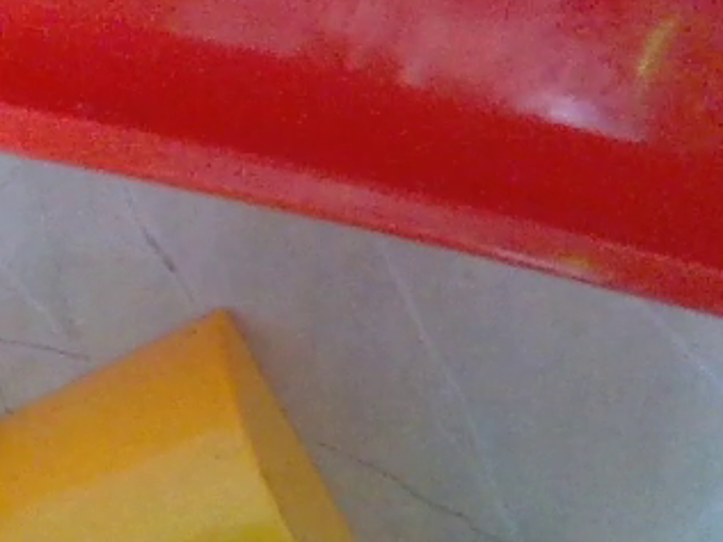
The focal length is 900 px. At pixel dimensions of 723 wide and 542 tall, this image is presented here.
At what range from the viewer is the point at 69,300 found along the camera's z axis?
0.087m

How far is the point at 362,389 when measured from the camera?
0.298ft

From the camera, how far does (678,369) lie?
0.300 feet

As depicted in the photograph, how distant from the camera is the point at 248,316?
0.088 meters

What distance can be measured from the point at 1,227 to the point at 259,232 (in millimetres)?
26

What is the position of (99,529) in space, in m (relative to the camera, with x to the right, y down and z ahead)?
(-0.022, 0.022, 0.074)

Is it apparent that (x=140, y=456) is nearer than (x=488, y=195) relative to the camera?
No

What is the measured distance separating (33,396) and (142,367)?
1.6 centimetres

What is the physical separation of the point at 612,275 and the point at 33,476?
0.053 m

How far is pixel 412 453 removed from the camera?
93 millimetres

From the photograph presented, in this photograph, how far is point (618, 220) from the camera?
0.051m

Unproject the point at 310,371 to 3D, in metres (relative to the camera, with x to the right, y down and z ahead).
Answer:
(-0.005, 0.010, 0.090)

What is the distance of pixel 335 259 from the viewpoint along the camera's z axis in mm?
87

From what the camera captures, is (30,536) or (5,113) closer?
(5,113)

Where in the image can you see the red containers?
[426,19]

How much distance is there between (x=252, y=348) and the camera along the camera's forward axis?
8.9cm

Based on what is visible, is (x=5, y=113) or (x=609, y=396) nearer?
(x=5, y=113)
